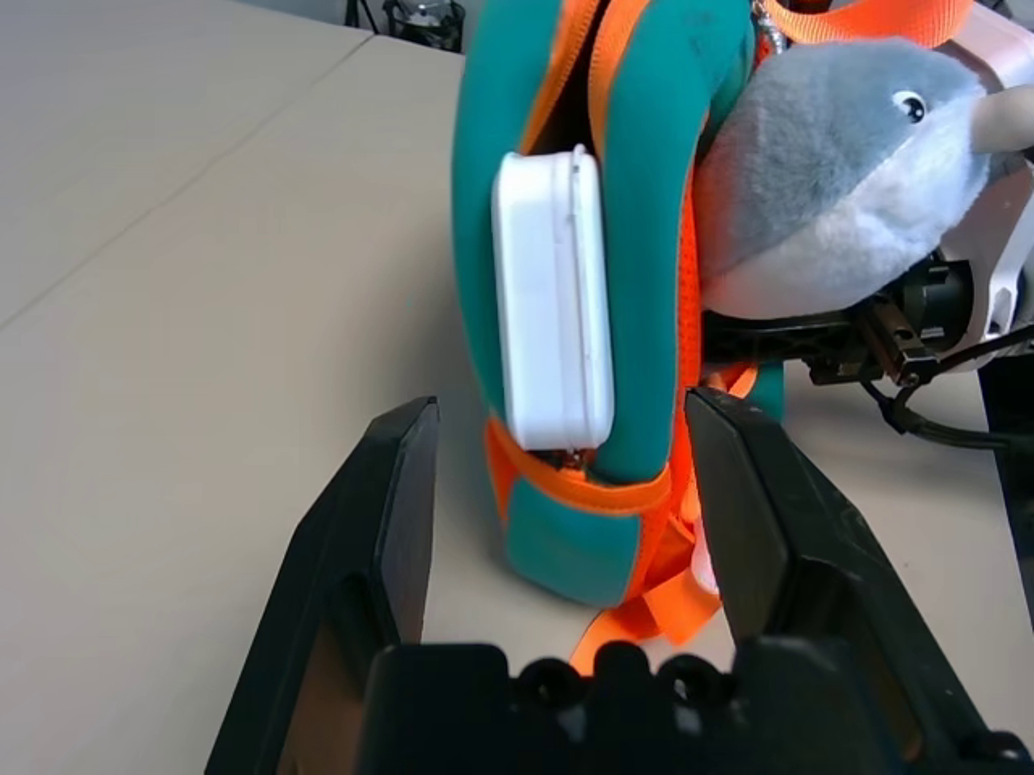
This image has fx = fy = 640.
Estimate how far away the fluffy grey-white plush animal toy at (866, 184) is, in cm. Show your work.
Actual size ≈ 6.2 cm
Endpoints: (856, 43), (874, 291)
Size in the image = √((874 − 856)² + (291 − 43)²) = 249 px
Depth = focal length × actual size / size in the image = 640 × 6.2 / 249 = 15.9 cm
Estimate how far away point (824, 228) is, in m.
0.157
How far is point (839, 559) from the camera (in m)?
0.081
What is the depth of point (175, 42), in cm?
60.7
